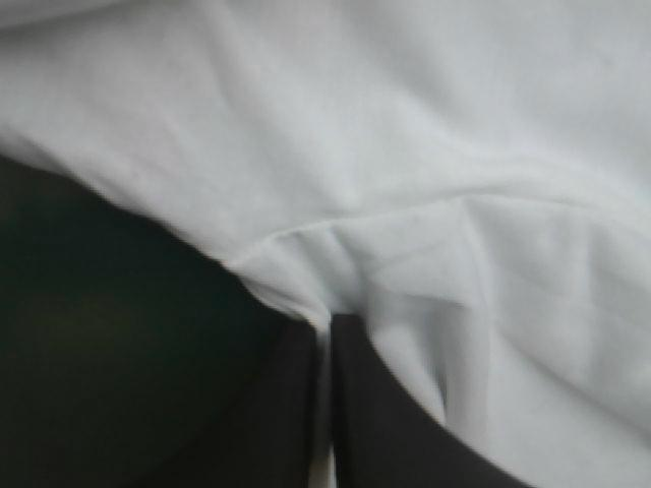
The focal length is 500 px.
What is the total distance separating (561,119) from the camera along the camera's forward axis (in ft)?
0.361

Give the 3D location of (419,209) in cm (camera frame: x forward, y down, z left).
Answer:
(11.1, -0.2, -2.2)

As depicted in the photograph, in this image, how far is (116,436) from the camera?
12.0 cm

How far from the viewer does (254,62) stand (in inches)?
3.89

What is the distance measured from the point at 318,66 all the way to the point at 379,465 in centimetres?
7.3

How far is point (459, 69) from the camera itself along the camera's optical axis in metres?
0.104

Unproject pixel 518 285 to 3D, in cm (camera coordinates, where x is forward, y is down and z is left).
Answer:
(11.9, 1.6, -4.6)

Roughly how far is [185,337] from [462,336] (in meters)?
0.064

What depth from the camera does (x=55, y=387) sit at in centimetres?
11.4

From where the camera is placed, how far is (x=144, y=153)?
0.099 m

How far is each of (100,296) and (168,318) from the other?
0.015 meters

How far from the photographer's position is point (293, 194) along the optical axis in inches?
4.15

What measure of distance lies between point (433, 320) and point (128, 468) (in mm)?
82

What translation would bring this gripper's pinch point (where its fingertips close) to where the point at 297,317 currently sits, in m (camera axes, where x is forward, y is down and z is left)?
(-0.007, -0.009, 0.007)

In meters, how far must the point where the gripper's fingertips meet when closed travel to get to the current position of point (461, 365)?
0.032

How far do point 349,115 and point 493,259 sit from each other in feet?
0.158

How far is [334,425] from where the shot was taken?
0.340 ft

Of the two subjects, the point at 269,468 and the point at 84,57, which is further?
the point at 84,57

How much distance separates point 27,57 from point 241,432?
7.7 centimetres

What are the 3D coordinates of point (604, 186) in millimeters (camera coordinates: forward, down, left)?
(115, -7, -64)

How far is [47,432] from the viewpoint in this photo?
0.117 metres

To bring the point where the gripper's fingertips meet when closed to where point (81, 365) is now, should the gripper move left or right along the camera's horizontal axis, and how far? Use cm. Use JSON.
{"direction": "left", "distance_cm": 5.5}

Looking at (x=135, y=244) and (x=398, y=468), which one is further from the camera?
(x=135, y=244)

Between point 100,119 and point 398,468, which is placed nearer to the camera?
point 398,468
